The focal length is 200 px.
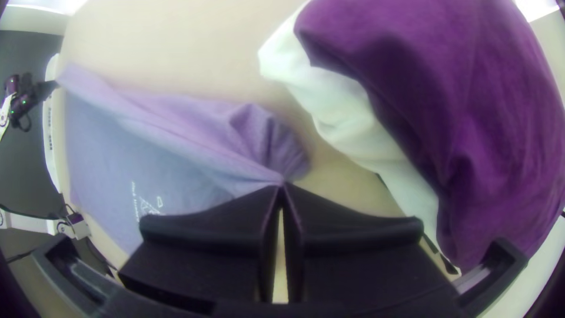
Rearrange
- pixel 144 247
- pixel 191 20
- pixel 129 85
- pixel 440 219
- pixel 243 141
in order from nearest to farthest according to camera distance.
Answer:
pixel 144 247
pixel 440 219
pixel 243 141
pixel 191 20
pixel 129 85

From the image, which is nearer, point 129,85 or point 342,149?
point 342,149

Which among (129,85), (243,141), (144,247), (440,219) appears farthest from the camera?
(129,85)

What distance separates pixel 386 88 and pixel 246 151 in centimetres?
12.6

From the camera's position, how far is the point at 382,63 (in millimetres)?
66

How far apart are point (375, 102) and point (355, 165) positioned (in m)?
0.081

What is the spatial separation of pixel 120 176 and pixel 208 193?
0.188m

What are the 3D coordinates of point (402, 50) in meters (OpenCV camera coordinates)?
(0.043, -0.030, 0.058)

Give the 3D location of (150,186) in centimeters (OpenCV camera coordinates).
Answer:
(-18.1, 7.1, 22.7)

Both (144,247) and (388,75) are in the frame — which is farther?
(388,75)

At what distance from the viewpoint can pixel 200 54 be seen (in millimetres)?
194

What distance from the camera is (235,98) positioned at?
0.191 meters

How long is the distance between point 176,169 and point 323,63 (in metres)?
0.199

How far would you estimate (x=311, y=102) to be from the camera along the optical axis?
133mm

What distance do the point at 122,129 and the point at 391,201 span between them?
35.3cm

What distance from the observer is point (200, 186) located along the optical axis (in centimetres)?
20.2

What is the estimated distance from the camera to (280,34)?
0.435 feet

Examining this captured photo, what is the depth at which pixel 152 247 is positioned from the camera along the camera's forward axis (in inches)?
1.41

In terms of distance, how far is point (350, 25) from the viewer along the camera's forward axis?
0.215 ft

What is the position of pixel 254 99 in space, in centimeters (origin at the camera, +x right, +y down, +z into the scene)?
(-2.7, -3.4, 18.7)

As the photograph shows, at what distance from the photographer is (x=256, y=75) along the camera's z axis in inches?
7.24

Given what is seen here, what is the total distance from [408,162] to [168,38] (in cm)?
27.9

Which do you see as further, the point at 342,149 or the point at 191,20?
the point at 191,20
